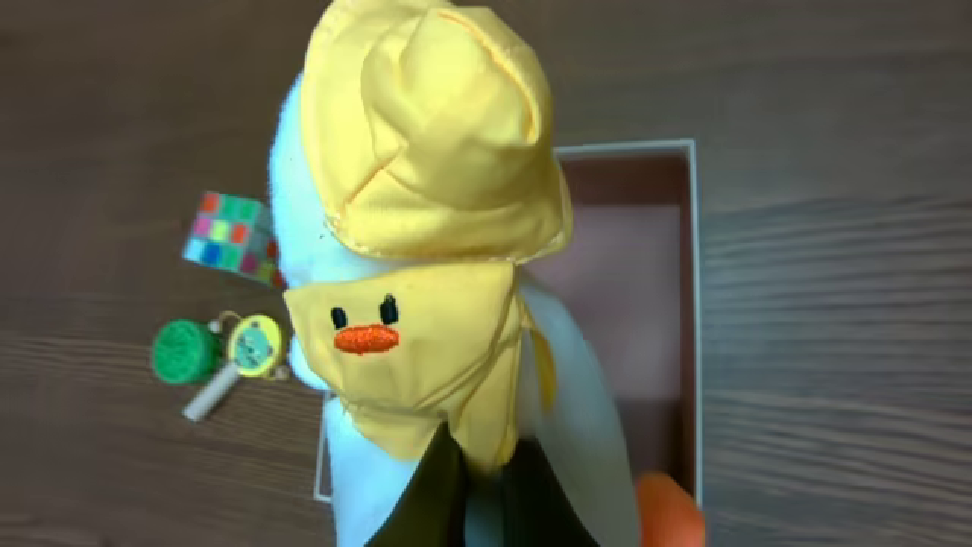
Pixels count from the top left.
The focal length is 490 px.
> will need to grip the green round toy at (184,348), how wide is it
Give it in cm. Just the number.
5.7
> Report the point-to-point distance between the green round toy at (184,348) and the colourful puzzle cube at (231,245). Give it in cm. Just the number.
10.9
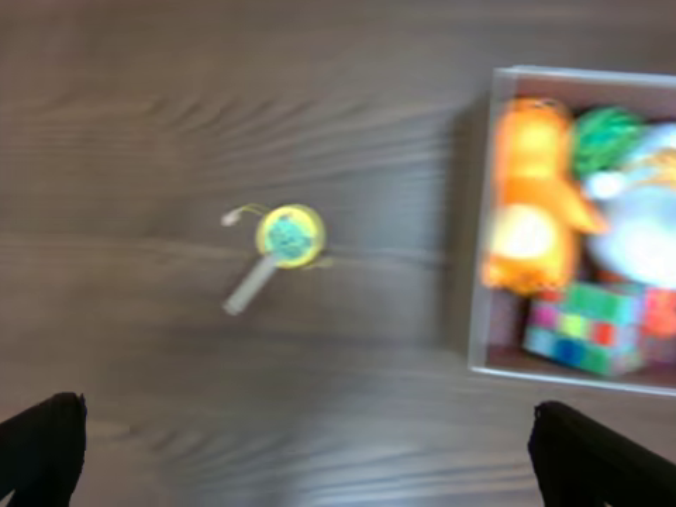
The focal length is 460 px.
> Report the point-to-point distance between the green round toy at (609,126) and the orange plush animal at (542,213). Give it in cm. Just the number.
9.2
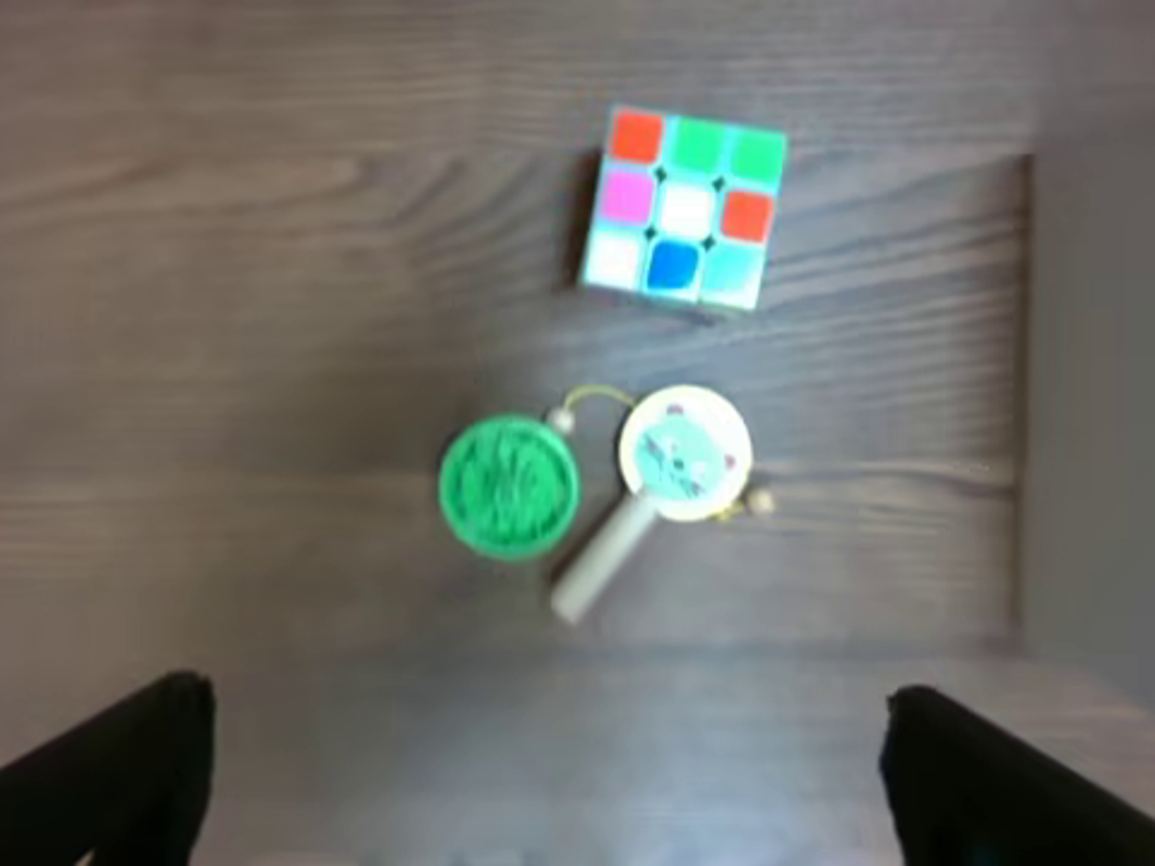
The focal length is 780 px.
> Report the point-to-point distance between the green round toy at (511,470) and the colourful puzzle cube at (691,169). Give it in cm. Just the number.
12.0
